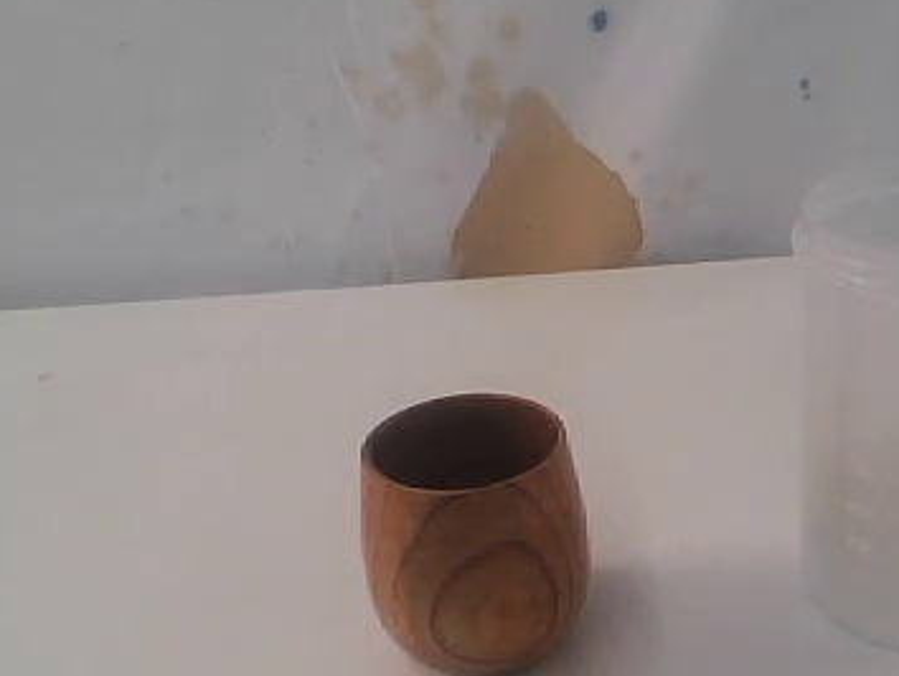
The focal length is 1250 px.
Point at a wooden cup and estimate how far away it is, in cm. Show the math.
Position in the image: (471, 534)
Endpoints: (365, 549), (585, 525)
Apparent size = √((585 - 365)² + (549 - 525)²) = 221 px
Physical size ≈ 6.9 cm
Distance from the camera = focal length · physical size / apparent size = 1250 · 6.9 / 221 = 39.0 cm
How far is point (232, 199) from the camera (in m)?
0.713
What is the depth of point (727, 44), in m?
0.680
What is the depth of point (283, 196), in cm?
71.3
